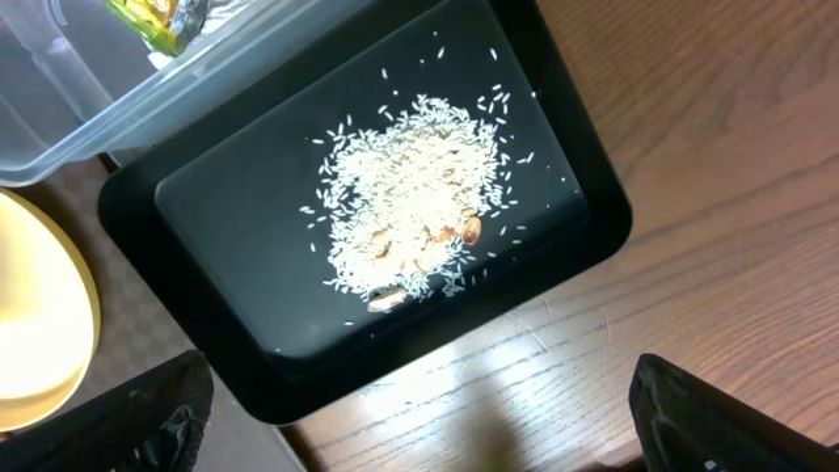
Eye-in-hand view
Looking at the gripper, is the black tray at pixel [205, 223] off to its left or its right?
left
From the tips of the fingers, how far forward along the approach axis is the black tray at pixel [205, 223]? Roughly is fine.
7in
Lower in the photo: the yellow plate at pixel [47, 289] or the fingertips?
the fingertips
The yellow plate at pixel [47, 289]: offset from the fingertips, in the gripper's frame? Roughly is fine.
left: 10in; down: 3in; forward: 7in
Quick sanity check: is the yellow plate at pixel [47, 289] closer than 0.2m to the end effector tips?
no
